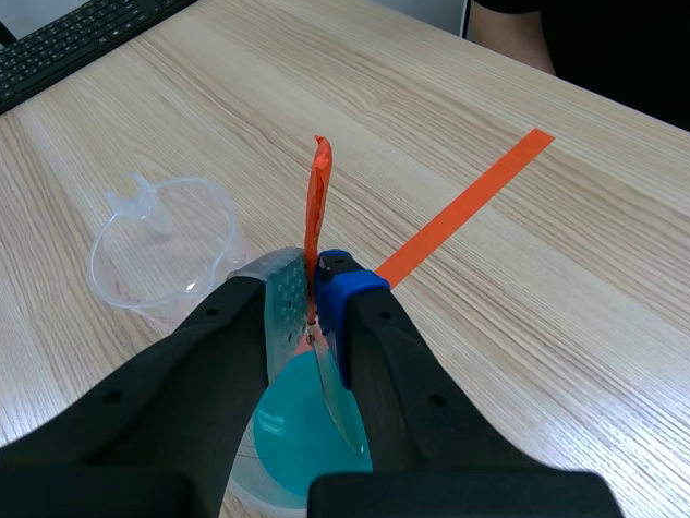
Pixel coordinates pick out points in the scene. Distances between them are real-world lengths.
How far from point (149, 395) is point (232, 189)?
344 millimetres

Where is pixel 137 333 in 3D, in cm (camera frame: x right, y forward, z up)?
(-16.0, 33.1, -5.7)

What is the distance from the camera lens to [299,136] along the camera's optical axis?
40.8 cm

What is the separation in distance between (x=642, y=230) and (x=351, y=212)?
0.696 ft

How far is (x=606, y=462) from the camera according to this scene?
22.8 cm

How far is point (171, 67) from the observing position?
0.515m

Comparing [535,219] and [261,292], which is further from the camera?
[535,219]

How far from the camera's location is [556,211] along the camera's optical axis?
31.2 centimetres

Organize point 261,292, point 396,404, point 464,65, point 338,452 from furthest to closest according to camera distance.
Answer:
point 464,65, point 338,452, point 261,292, point 396,404

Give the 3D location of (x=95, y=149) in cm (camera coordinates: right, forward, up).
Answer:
(-27.0, 46.1, 11.8)

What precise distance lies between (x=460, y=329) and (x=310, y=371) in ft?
0.337

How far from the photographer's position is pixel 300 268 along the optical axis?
4.94 inches

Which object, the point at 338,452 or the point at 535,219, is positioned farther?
the point at 535,219

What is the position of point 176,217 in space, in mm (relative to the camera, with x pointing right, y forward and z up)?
(-121, 306, 30)

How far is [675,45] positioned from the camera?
38.2 centimetres

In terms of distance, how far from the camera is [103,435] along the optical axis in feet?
0.186

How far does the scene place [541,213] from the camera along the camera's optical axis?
314 millimetres

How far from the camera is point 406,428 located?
0.202 ft

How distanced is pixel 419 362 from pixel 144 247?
0.356 metres

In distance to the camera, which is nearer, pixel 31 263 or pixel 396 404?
pixel 396 404

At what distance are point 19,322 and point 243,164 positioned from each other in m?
0.234

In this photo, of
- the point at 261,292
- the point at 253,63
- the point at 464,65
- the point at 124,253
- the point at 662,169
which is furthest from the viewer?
the point at 253,63

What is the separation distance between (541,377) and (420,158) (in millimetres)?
199
